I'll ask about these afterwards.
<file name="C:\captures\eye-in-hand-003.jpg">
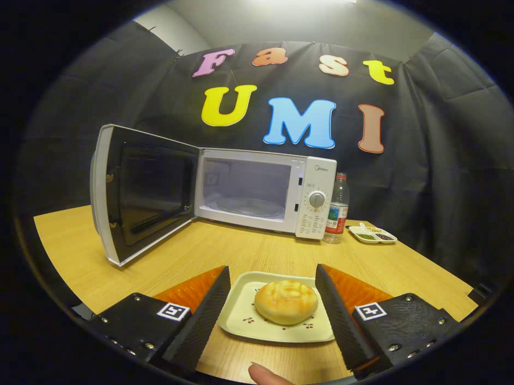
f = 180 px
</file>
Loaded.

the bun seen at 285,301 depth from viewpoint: 162 millimetres.
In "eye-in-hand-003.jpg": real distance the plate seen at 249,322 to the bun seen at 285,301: 60 millimetres.
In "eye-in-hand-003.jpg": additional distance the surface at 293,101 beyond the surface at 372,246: 361 millimetres.
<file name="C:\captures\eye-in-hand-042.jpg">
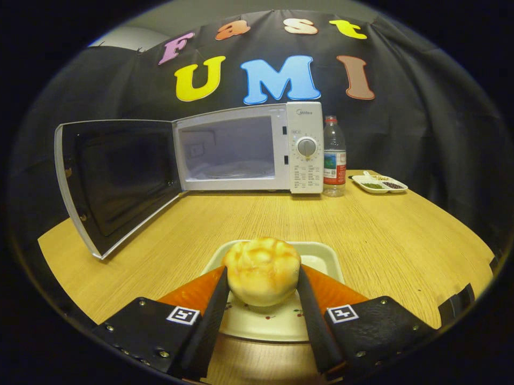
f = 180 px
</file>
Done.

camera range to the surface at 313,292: 89 millimetres.
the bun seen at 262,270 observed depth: 111 millimetres.
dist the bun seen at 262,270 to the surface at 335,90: 834 millimetres.
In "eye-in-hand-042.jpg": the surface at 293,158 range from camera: 383 millimetres.
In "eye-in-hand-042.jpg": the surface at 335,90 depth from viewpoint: 597 millimetres.
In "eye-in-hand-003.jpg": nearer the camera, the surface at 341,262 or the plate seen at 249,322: The plate seen at 249,322.
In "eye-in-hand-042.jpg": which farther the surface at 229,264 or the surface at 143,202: The surface at 143,202.
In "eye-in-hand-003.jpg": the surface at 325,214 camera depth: 438 millimetres.
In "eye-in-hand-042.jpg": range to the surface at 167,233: 299 millimetres.
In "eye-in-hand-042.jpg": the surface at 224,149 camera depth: 474 millimetres.
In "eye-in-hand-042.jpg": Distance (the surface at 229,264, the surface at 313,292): 71 millimetres.
